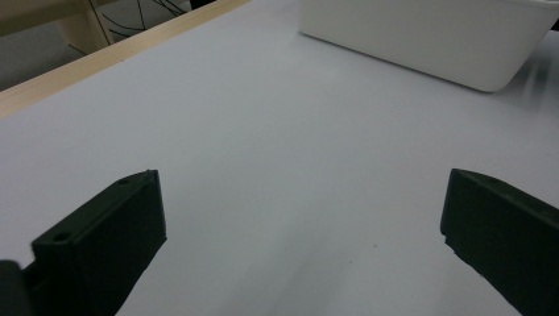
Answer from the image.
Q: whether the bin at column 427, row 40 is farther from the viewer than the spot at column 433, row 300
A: yes
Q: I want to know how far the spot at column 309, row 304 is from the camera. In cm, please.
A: about 16.9 cm
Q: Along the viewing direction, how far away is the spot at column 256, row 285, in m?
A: about 0.176 m
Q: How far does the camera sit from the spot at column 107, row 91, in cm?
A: about 30.9 cm
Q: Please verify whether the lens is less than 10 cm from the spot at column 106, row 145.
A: no
